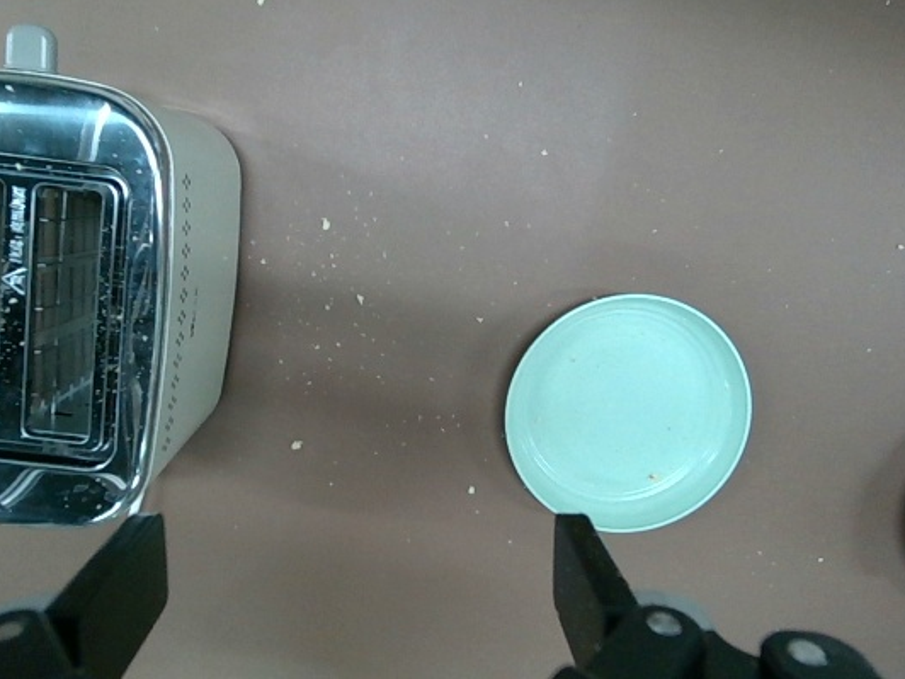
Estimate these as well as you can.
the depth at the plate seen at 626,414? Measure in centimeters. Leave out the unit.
54.2

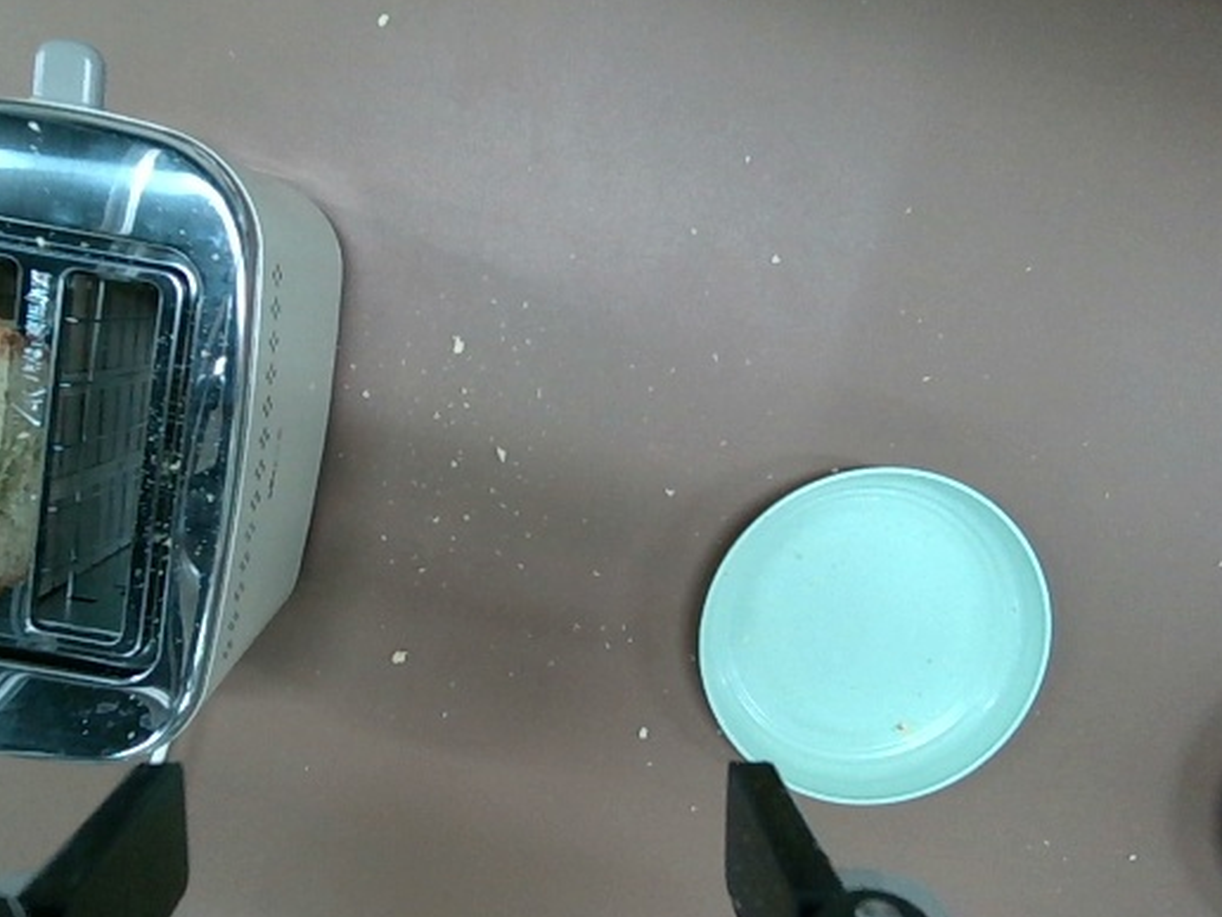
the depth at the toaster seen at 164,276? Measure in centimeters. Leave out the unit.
32.8

